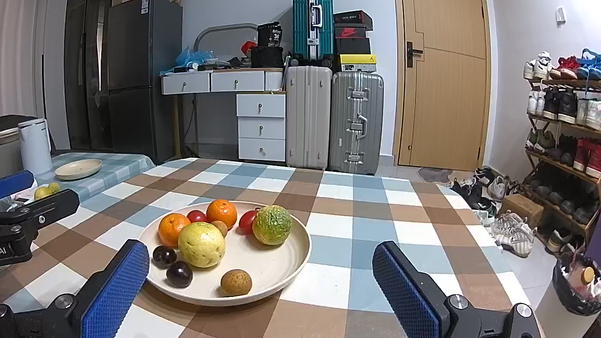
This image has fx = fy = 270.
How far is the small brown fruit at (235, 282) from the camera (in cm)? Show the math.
True span: about 2.9 cm
Edge pixels: (220, 282), (252, 282)
Span in the image = 252 - 220 = 32 px
Depth = focal length * true span / span in the image = 270 * 2.9 / 32 = 24.5 cm
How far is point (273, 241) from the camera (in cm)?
30.5
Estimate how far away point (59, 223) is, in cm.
35.2
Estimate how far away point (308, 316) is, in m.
0.217
